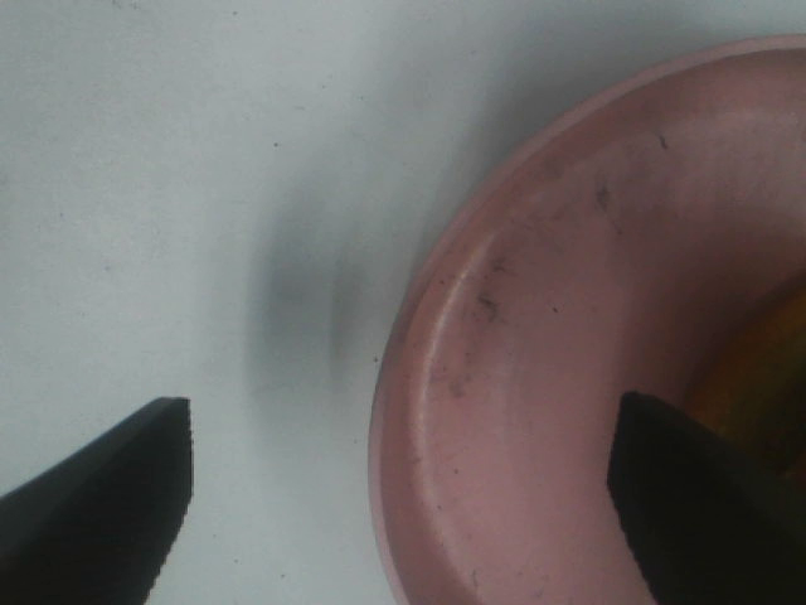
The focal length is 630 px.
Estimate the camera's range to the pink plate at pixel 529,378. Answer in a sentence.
In this image, the depth of the pink plate at pixel 529,378 is roughly 17.4 cm.
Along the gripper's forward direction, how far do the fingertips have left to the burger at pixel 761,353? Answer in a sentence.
Projected onto the approach axis, the distance from the fingertips to the burger at pixel 761,353 comes to 4.2 cm.
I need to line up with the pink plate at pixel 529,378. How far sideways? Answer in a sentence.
To line the gripper up with the pink plate at pixel 529,378, it needs to move 3.6 cm to the right.
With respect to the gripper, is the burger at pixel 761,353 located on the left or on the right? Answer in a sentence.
Compared with the jaws, the burger at pixel 761,353 is off to the right.
